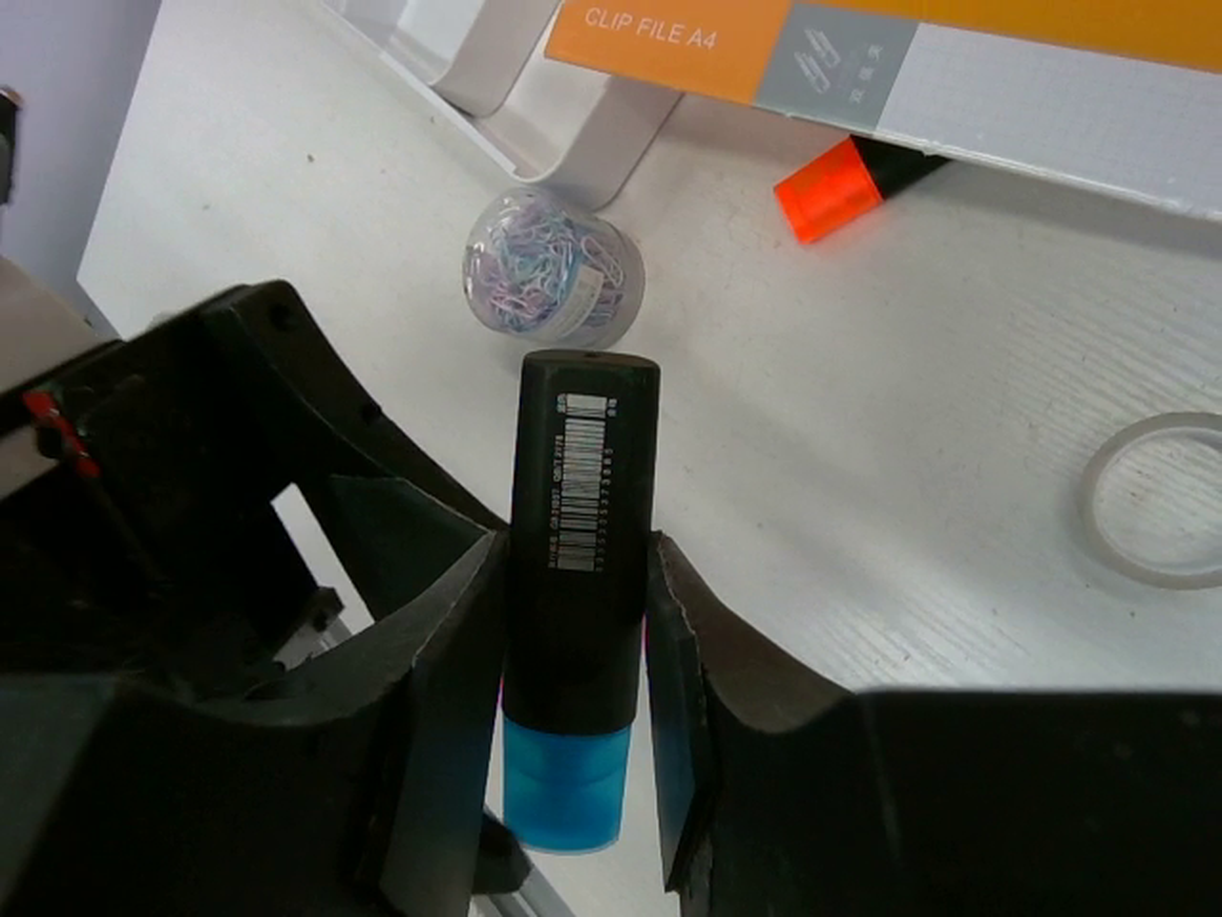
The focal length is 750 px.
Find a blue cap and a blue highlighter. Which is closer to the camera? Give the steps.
Blue cap: at (562, 778), depth: about 14.8 cm
Blue highlighter: at (587, 405), depth: about 12.7 cm
Compare the depths: 12.7 < 14.8
Answer: blue highlighter
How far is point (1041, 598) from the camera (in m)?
0.239
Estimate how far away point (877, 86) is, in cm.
22.8
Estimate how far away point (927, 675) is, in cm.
25.8
